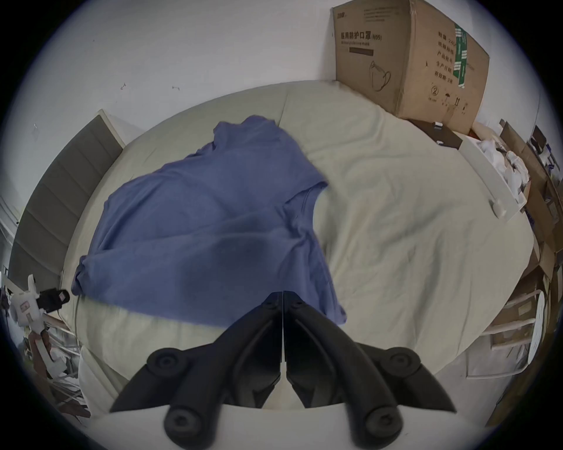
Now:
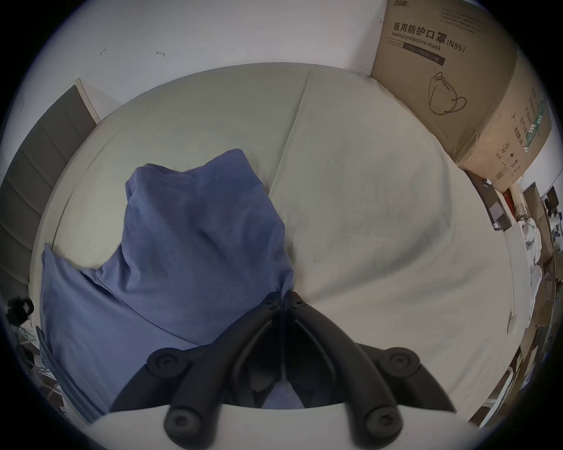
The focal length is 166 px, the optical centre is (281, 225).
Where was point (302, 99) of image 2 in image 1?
[286, 104]
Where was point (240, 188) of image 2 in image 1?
[263, 137]
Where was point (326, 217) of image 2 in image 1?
[300, 140]
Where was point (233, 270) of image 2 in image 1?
[265, 157]
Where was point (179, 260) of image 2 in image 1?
[241, 158]
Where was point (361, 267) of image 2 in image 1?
[318, 150]
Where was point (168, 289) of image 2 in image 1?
[236, 168]
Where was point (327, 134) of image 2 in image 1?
[299, 116]
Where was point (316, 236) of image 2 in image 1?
[297, 145]
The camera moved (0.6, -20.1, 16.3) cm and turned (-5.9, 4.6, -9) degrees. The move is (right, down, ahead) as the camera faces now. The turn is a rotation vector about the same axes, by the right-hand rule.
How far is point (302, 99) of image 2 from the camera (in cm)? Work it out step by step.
In image 1: (286, 104)
Lens distortion: too large to triangulate
Estimated depth ≈ 25.3 cm
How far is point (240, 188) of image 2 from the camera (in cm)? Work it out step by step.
In image 1: (263, 137)
Lens distortion: too large to triangulate
Estimated depth ≈ 15.0 cm
